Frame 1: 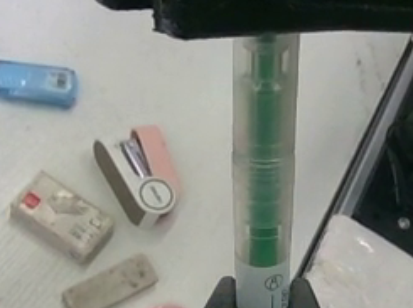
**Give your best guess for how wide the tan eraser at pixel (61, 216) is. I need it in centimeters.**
3.3

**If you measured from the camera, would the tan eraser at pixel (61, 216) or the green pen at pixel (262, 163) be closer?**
green pen

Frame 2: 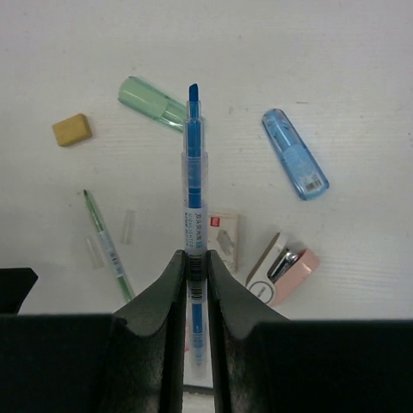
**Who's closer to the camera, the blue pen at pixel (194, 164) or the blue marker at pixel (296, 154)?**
blue pen

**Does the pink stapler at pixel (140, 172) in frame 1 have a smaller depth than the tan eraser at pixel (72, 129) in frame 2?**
Nope

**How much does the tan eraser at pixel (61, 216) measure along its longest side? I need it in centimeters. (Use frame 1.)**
5.6

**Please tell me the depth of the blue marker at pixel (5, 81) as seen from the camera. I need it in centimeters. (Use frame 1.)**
41.3

